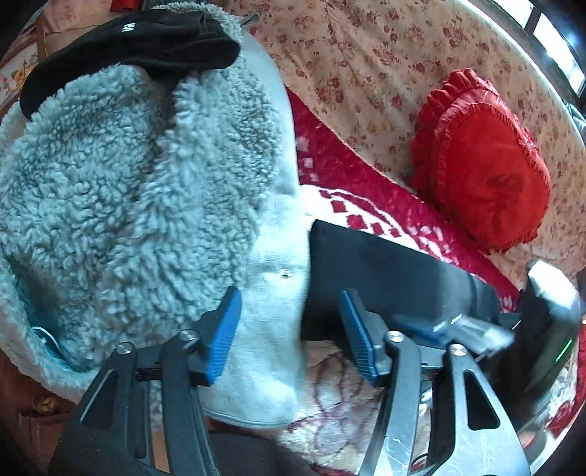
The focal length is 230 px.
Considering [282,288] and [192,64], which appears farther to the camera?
[282,288]

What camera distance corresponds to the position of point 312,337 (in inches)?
7.04

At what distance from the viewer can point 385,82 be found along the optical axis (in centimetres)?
34.9

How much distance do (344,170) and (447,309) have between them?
0.24 m

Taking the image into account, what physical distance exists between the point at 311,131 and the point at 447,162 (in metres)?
0.25

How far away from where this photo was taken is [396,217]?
30.1cm

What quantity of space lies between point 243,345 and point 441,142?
41.9 cm

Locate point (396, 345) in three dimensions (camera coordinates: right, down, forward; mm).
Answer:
(39, 38, 70)

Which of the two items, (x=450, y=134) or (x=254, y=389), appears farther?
(x=450, y=134)

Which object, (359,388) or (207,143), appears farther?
(359,388)

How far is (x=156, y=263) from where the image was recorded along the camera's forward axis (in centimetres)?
9.9

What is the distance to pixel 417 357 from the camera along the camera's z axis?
0.203ft

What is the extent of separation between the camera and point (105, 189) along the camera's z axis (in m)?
0.09

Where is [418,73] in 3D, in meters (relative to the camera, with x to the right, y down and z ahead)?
(0.289, -0.377, 0.343)

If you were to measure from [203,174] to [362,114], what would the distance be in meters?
0.39

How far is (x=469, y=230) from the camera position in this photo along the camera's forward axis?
1.188 ft

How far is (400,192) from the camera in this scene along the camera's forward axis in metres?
0.34
